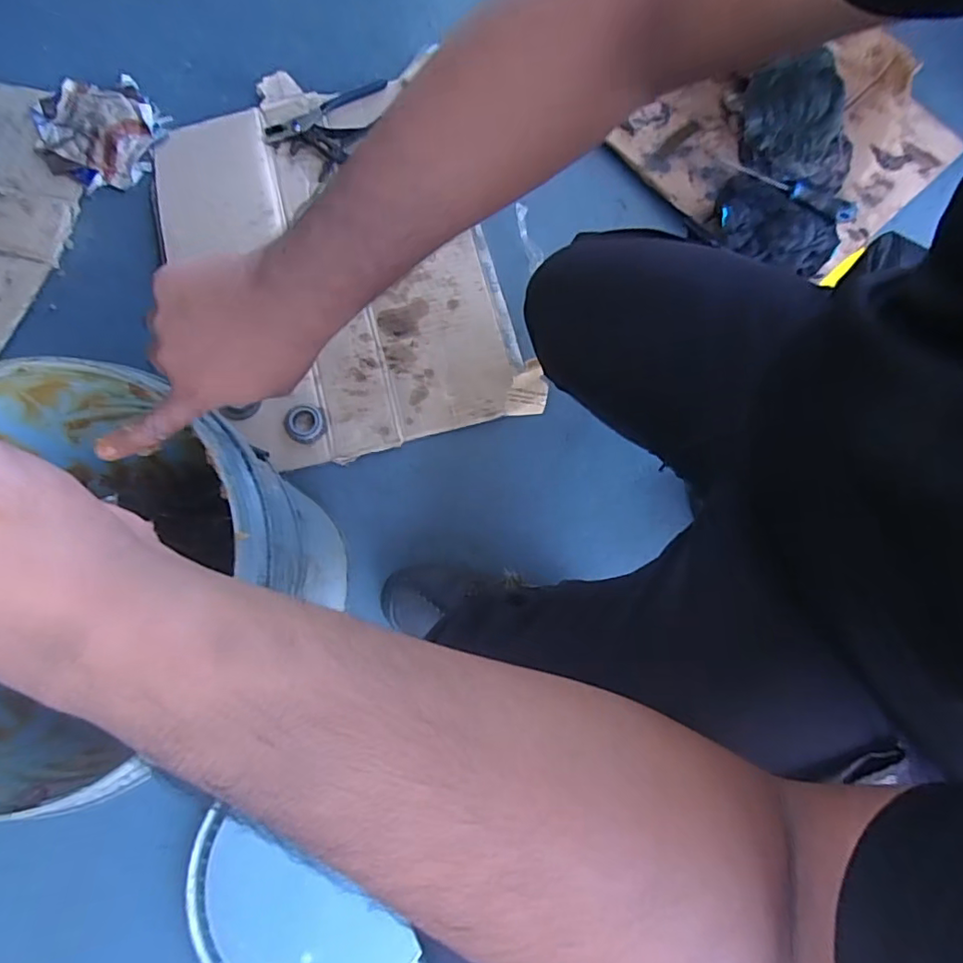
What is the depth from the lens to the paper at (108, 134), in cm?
85.7
